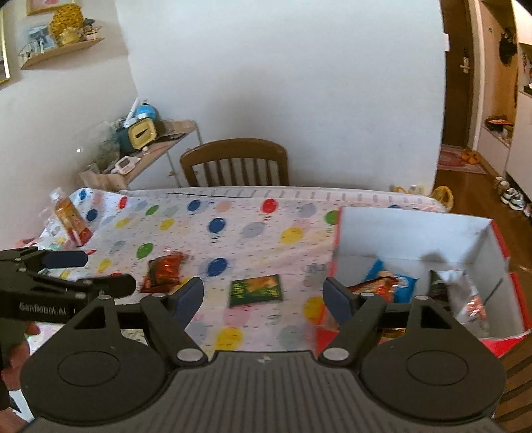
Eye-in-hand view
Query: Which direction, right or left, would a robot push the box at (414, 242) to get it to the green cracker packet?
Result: left
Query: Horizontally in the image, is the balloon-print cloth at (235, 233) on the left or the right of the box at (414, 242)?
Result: left
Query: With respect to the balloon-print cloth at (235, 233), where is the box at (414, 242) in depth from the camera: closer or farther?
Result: closer
